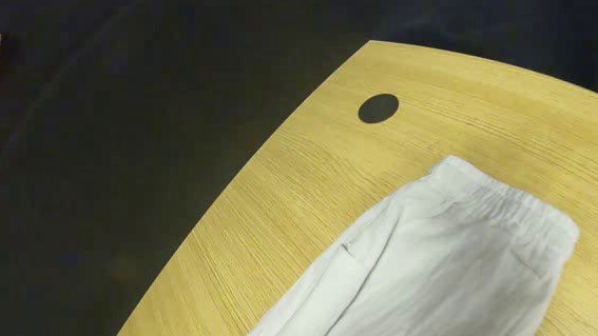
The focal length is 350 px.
the waist at (x=513, y=202) z distance from camera = 24.8 centimetres.
camera-to-point (x=88, y=257) distance = 40.6 centimetres.
real distance the waist at (x=513, y=202) to point (x=316, y=10) = 40.5 centimetres.
